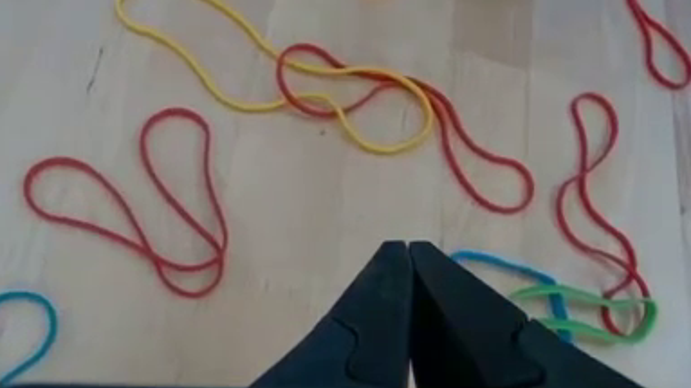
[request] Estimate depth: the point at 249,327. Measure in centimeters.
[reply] about 23.0 cm
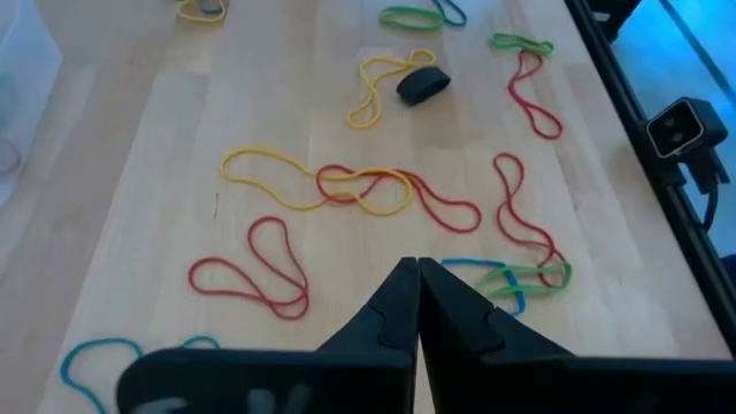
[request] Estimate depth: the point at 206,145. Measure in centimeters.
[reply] about 30.6 cm
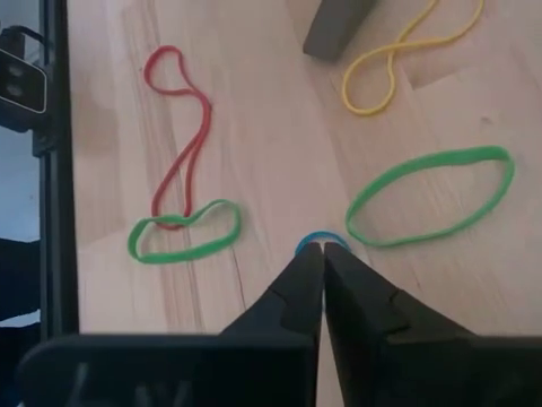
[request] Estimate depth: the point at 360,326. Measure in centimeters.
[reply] about 7.5 cm
